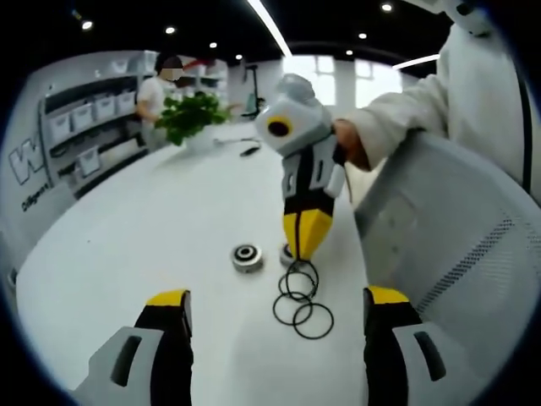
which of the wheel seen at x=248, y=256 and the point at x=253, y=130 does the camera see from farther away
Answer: the point at x=253, y=130
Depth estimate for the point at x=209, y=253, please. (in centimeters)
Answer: around 25.4 cm
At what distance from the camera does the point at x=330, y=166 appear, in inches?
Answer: around 6.7 in
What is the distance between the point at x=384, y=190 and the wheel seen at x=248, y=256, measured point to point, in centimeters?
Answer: around 24.6 cm
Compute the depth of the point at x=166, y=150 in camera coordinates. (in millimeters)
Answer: around 1006 mm
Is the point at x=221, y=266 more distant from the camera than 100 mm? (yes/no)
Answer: yes
